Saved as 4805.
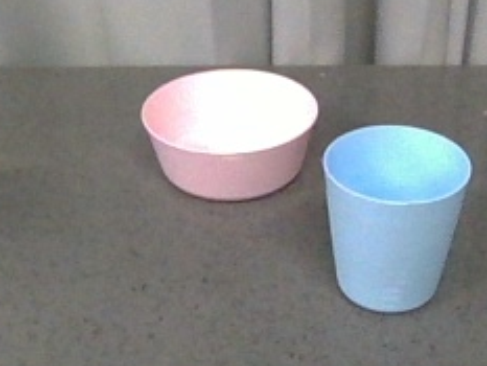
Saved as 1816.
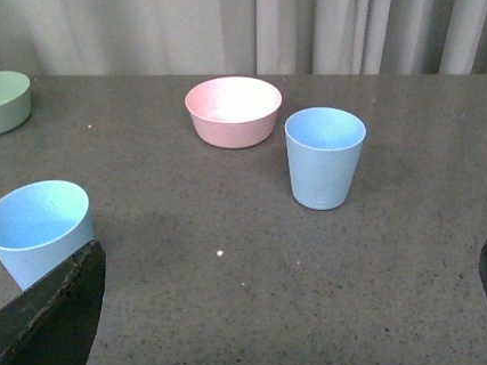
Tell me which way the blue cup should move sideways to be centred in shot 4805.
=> left
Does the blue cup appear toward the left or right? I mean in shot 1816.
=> right
